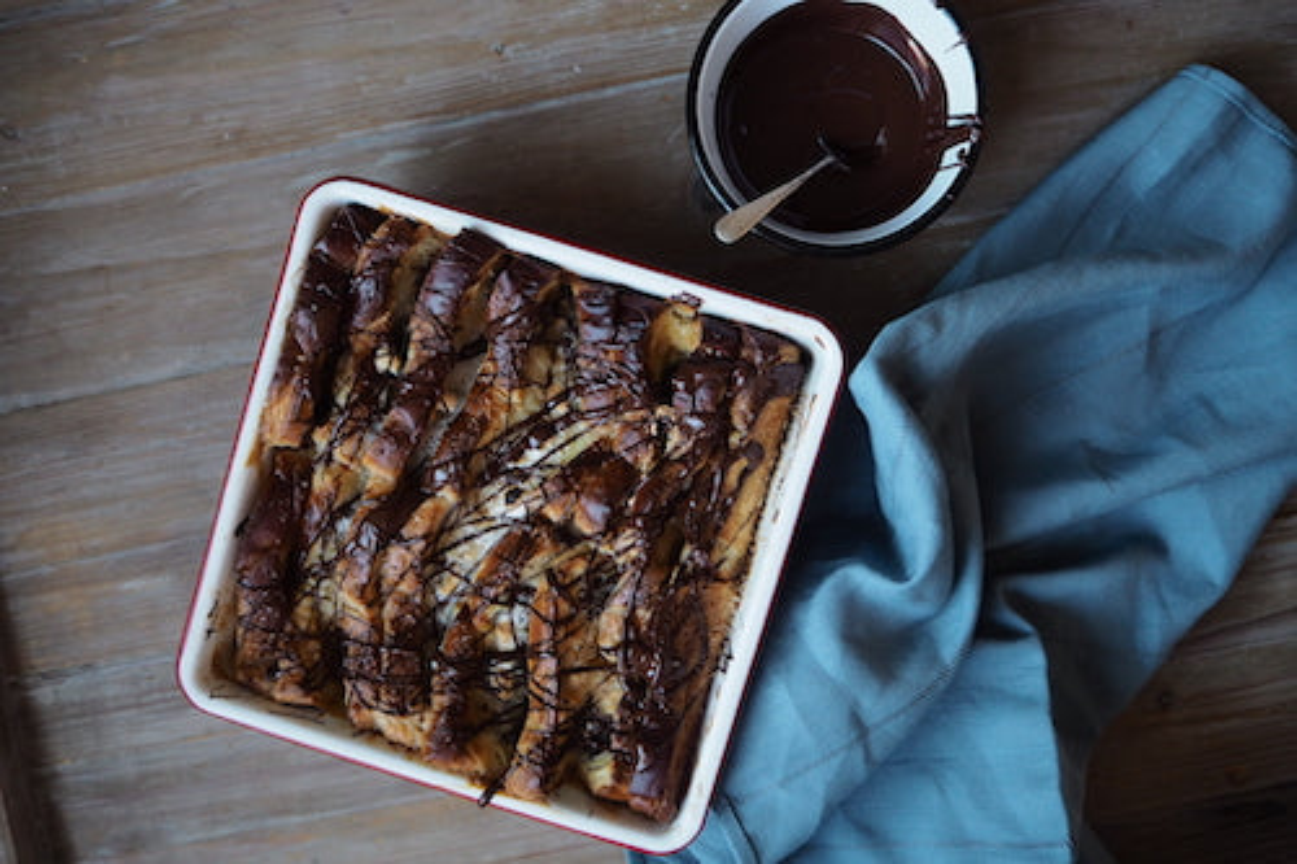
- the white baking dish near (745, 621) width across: 28.3 cm.
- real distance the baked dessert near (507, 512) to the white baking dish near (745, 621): 11.5 cm.
